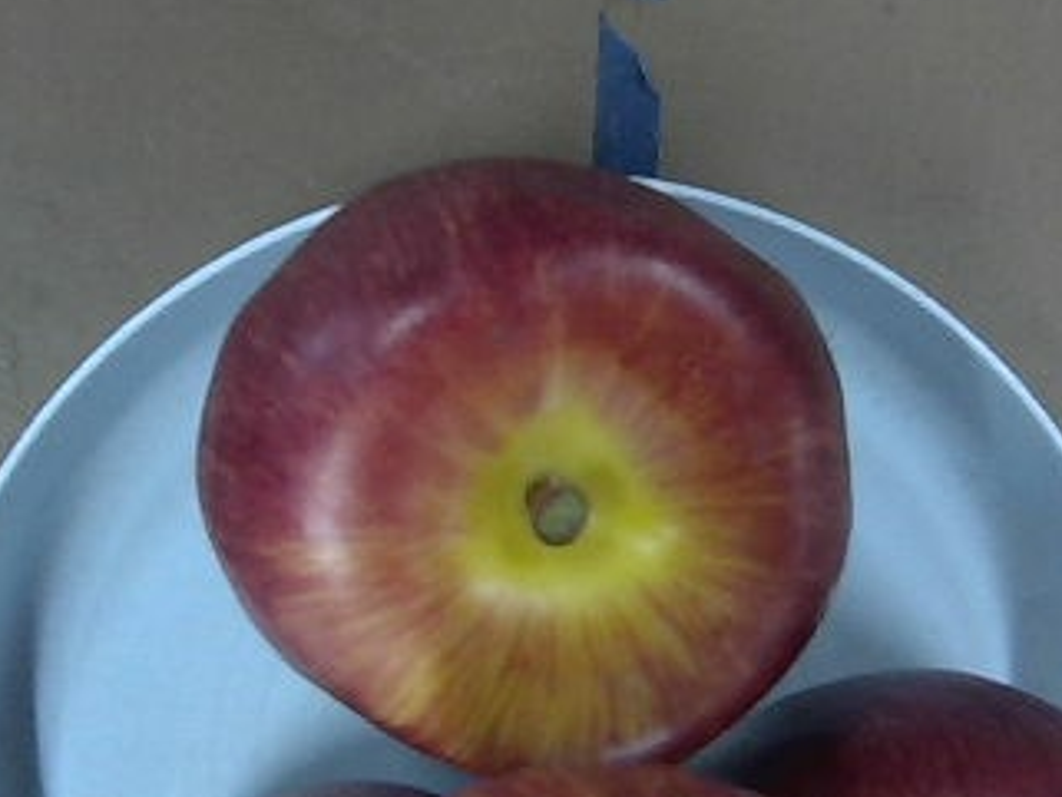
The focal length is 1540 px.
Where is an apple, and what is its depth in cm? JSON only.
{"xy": [527, 497], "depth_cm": 16.5}
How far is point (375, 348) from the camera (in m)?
0.165
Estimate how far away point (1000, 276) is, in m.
0.237
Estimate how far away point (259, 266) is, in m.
0.214
